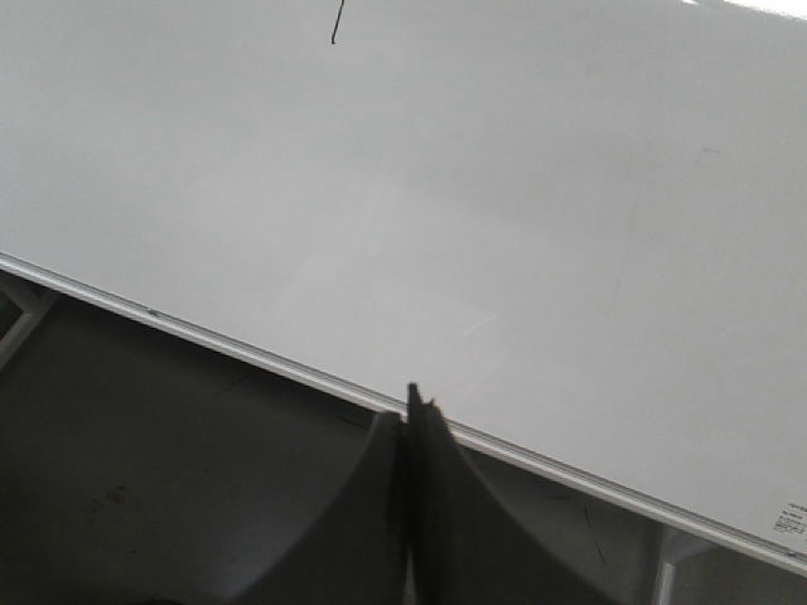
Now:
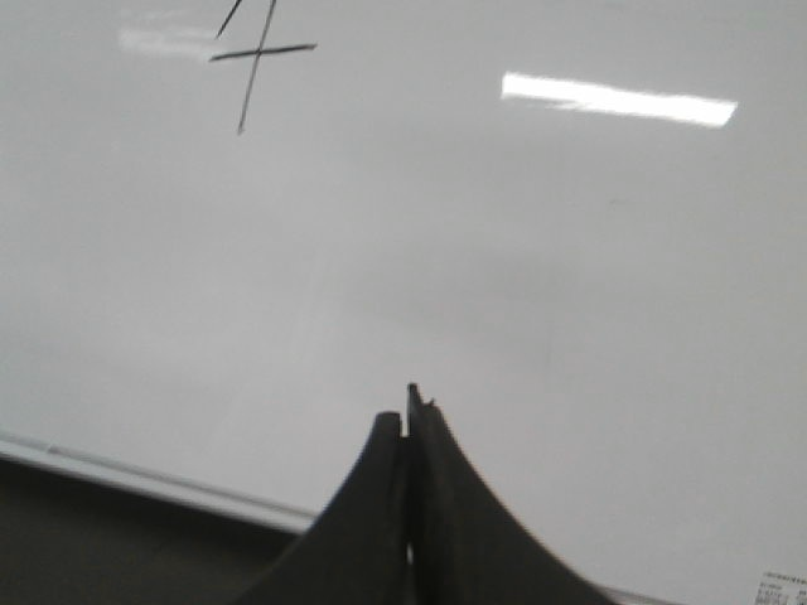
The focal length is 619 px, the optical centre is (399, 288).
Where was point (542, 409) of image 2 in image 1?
[602, 341]
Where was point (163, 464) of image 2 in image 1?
[247, 341]
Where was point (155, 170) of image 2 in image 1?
[255, 71]
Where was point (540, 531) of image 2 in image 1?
[581, 444]
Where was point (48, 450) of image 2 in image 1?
[148, 312]
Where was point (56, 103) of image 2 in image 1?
out of view
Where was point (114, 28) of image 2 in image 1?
out of view
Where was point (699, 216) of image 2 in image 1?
[798, 178]
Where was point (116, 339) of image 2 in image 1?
[211, 227]
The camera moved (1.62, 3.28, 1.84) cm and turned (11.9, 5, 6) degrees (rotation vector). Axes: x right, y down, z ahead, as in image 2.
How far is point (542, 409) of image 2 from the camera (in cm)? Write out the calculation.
In image 1: (602, 341)
Lens distortion: small
Corrected for the turn = (602, 341) rotated by (-11.9, -5, -6) degrees = (561, 452)
Parallax in y = 452 - 409 = 43 px
Pixels from centre = 452 - 288 = 164 px
Depth = (focal length · move down - pixels from centre · move ahead) / parallax = (619 · 3.28 - 164 · 1.84) / 43 = (2030.32 - 301.76) / 43 = 1728.56 / 43 = 40.2 cm
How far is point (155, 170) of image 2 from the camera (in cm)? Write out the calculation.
In image 1: (255, 71)
Lens distortion: small
Corrected for the turn = (255, 71) rotated by (-11.9, -5, -6) degrees = (190, 222)
Parallax in y = 222 - 170 = 52 px
Pixels from centre = 222 - 288 = -66 px
Depth = (focal length · move down - pixels from centre · move ahead) / parallax = (619 · 3.28 - (-66) · 1.84) / 52 = (2030.32 - (-121.44)) / 52 = 2151.76 / 52 = 41.4 cm
